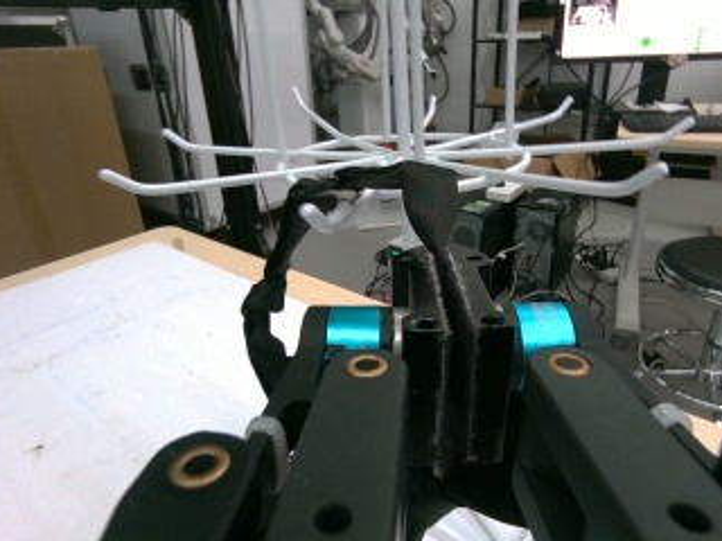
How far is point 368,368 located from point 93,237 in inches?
85.36

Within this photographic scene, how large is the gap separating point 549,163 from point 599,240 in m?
0.50

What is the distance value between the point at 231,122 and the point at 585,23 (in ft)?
3.40

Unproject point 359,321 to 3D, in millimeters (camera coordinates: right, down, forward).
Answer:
(0, 9, 89)

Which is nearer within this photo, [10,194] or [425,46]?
[10,194]

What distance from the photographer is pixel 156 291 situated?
1.807 ft

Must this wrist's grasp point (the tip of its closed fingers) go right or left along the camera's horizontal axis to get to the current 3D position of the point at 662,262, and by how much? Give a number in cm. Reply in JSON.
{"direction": "right", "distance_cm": 61.5}

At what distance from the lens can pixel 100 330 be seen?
1.593 feet

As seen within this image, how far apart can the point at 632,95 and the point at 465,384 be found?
1.71m

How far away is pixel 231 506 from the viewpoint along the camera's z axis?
5.1 cm

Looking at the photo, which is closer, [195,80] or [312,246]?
[195,80]

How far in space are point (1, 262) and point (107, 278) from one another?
4.878 feet

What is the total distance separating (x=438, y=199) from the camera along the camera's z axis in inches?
4.14

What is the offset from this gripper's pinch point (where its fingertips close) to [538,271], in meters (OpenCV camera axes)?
(0.575, -0.005, 1.488)

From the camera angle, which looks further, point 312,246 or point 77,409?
point 312,246

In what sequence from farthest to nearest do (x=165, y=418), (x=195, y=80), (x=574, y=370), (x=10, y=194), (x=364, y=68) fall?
(x=364, y=68) > (x=10, y=194) > (x=195, y=80) > (x=165, y=418) > (x=574, y=370)

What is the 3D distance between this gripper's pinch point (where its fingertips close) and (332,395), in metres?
0.05

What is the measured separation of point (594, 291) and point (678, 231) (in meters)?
0.32

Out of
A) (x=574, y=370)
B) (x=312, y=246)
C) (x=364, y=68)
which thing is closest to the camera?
(x=574, y=370)

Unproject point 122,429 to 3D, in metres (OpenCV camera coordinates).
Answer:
(-0.169, 0.113, 0.355)

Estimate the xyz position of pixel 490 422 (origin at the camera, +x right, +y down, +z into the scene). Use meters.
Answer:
(0.022, 0.026, 0.083)

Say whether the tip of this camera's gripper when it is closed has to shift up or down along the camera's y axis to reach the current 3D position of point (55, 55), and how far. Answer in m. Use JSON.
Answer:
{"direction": "up", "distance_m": 0.761}

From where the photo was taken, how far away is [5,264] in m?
1.75

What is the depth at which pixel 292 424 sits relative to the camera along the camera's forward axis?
0.08 meters

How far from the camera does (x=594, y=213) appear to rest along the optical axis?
2.13 meters

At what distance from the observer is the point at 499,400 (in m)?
0.08

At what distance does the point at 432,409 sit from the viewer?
8.5cm
